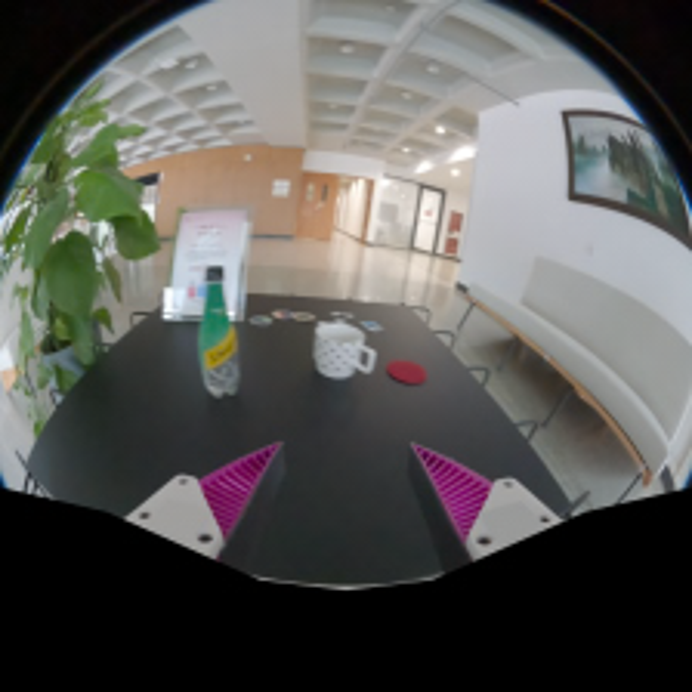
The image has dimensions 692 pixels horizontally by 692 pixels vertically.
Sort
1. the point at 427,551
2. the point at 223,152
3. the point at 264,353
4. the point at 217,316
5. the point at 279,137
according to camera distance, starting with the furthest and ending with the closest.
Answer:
the point at 223,152 > the point at 279,137 > the point at 264,353 > the point at 217,316 > the point at 427,551

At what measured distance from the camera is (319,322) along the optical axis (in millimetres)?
766

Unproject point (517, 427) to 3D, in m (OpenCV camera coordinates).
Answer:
(0.335, 0.162, 0.433)

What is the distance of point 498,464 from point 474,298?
71.47 inches

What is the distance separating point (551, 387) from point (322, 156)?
794.8 cm

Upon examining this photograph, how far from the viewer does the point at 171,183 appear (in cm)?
565.8

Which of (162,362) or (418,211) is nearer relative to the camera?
(162,362)

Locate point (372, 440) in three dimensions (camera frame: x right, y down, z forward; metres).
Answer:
(0.038, 0.140, 0.380)

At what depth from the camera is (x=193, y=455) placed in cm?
29.0

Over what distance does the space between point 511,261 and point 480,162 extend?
165.9cm

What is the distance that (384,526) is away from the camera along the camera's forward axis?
249 mm

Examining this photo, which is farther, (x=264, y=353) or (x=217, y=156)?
(x=217, y=156)

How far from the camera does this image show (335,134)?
508.3cm

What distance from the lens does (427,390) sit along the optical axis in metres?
0.522

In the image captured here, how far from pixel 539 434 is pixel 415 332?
32.35 inches

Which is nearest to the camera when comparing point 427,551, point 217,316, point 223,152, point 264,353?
point 427,551

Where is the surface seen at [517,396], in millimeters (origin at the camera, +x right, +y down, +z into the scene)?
(933, 282, 1240)

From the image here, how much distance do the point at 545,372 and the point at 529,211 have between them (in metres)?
1.715

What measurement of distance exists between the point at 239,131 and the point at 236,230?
21.981ft

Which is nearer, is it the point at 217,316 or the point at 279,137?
the point at 217,316

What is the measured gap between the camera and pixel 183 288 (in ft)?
2.119

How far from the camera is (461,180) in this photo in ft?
19.682

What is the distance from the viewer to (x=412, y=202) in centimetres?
699.5
